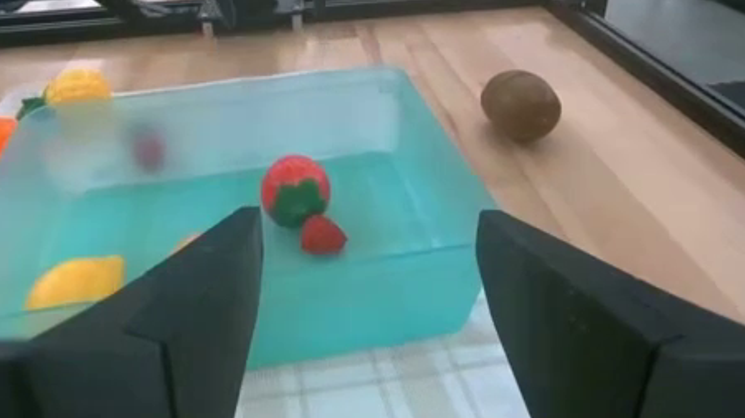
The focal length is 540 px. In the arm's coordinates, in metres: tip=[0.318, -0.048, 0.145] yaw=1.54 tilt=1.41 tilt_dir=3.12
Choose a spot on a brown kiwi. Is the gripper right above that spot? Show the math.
Brown kiwi: at (521, 103)
Going straight down, the gripper lands: below the picture
Gap right in the picture ≈ 0.133 m
Gap up in the picture ≈ 0.280 m
Picture right, in the arm's axes = (cos(yaw), sin(yaw)) = (cos(1.54), sin(1.54)) = (0.031, 1.000)
Picture up, in the arm's axes = (-sin(yaw), cos(yaw)) = (-1.000, 0.031)
Move = gap right × picture right + gap up × picture up = 0.133 × (0.031, 1.000) + 0.280 × (-1.000, 0.031) = (-0.276, 0.142) m
New position = tip + move = (0.318, -0.048) + (-0.276, 0.142) = (0.042, 0.094) m
Length of the move = √((-0.276)² + 0.142²) = 0.310 m
Lined up (within 0.02 m)? 0.310 ≥ 0.02, so no
